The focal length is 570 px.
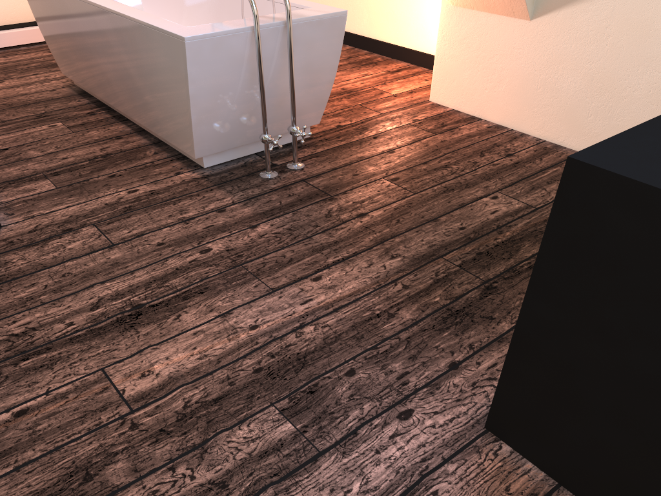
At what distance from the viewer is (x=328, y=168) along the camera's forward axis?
2.76 metres

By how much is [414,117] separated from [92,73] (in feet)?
6.03

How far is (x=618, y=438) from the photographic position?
1157 millimetres

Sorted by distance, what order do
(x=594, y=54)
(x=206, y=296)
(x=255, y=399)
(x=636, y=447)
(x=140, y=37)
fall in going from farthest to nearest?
(x=594, y=54), (x=140, y=37), (x=206, y=296), (x=255, y=399), (x=636, y=447)

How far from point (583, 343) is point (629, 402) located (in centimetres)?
13

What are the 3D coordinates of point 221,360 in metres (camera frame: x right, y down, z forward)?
(-0.32, 0.26, 1.69)

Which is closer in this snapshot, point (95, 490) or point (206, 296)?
point (95, 490)

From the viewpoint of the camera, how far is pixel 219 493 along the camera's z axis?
53.2 inches

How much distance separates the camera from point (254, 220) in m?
2.35

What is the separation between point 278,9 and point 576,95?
1524 millimetres

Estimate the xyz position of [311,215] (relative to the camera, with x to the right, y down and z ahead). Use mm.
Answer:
(-79, -232, 2387)

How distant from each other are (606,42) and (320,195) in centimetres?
149

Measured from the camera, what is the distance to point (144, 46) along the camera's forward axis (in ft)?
8.10

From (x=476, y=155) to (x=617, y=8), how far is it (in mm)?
865

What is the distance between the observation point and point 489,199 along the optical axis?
8.21 ft

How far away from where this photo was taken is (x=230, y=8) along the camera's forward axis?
3110 millimetres

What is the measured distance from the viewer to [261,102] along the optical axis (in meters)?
2.47

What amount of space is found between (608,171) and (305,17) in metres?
1.86

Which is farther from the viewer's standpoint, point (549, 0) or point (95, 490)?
point (549, 0)

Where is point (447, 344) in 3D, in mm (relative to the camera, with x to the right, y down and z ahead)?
(358, 225, 1747)

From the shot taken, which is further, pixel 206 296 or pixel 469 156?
pixel 469 156

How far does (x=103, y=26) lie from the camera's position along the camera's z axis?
8.98ft

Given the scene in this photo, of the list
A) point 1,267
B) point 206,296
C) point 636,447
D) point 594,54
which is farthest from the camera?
point 594,54
